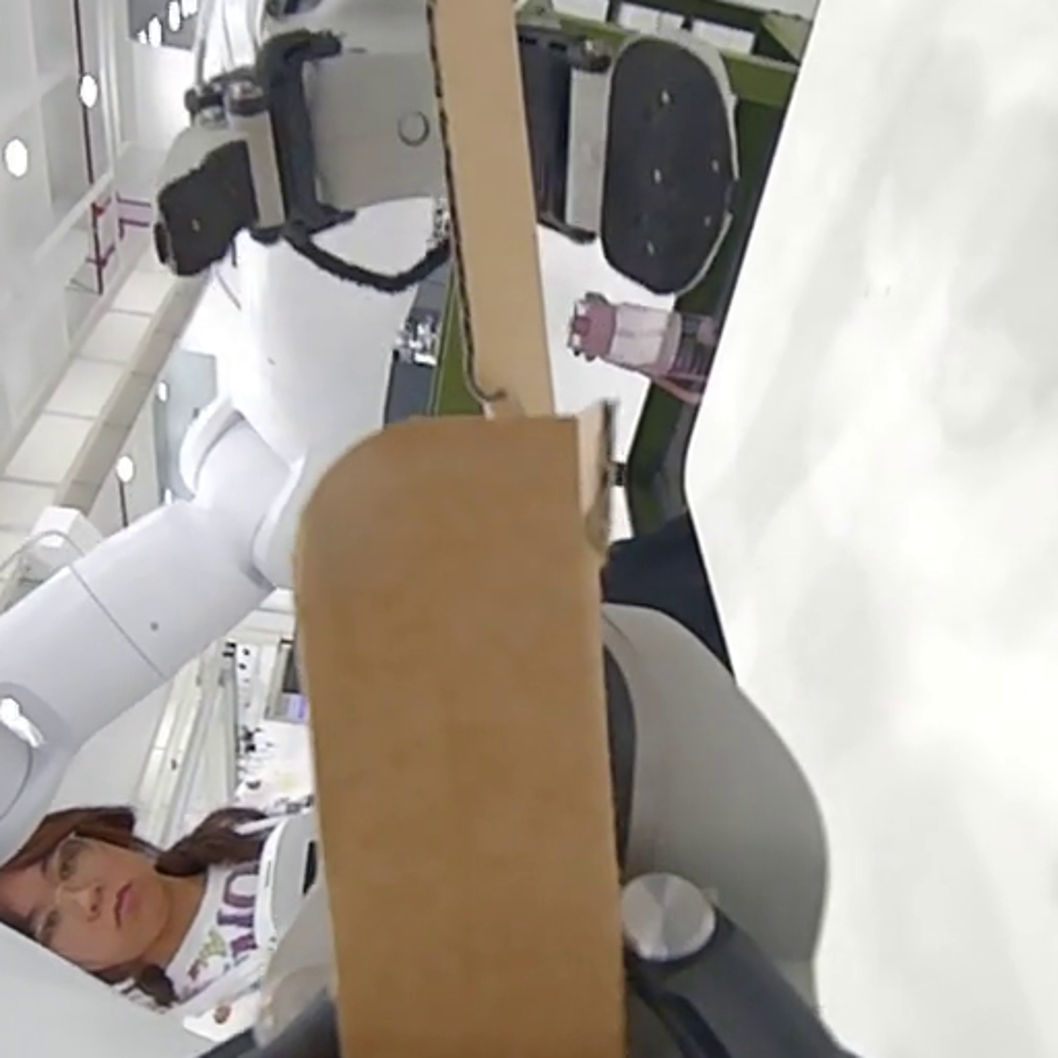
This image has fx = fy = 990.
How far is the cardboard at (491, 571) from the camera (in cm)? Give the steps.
Physical size ≈ 2.2 cm
Edge pixels: (299, 581), (598, 566)
Size in pixels = √((598 − 299)² + (581 − 566)²) = 299 px
Distance = focal length × physical size ÷ size in pixels = 990 × 2.2 ÷ 299 = 7.3 cm
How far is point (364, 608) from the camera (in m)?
0.073
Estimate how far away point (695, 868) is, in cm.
10.3
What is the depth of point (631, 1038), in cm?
9.0
